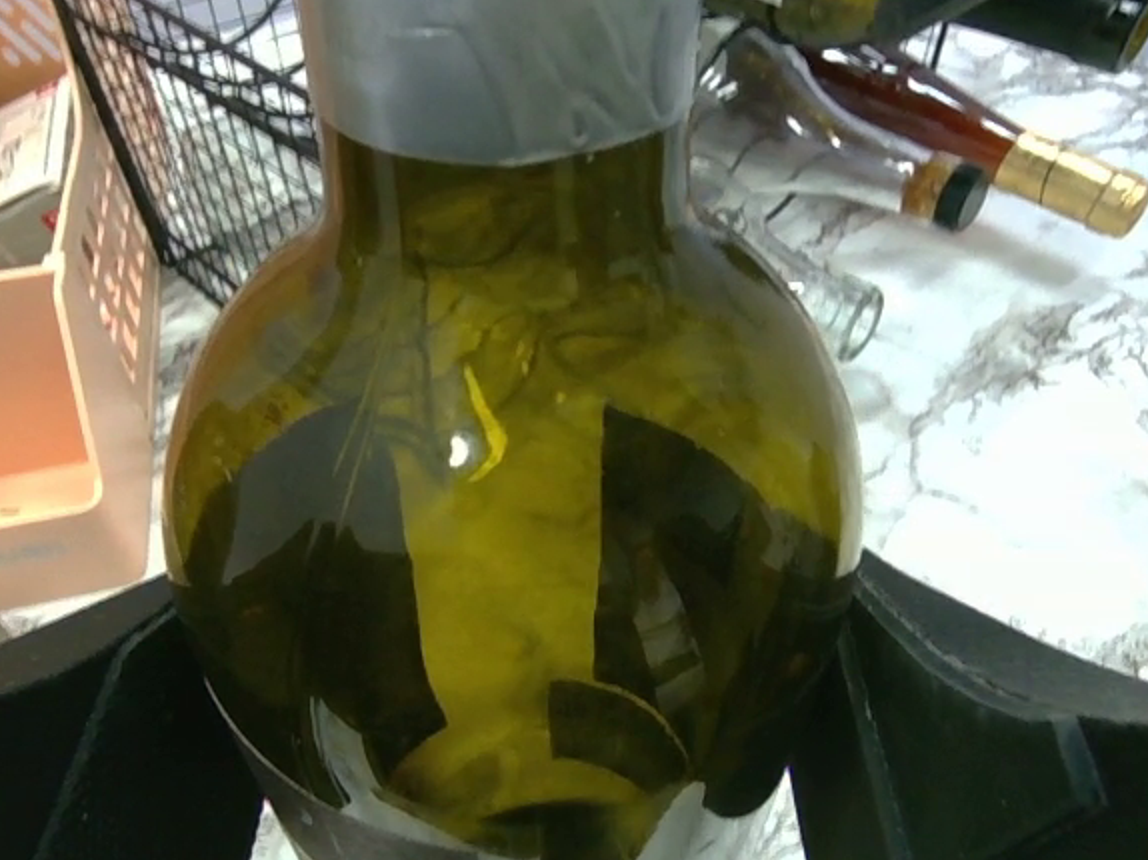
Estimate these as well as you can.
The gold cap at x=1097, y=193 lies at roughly 39.2 cm from the camera.
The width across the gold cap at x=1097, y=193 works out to 2.9 cm.
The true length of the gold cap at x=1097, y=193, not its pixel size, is 6.4 cm.
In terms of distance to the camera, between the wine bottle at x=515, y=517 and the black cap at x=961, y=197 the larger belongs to the black cap.
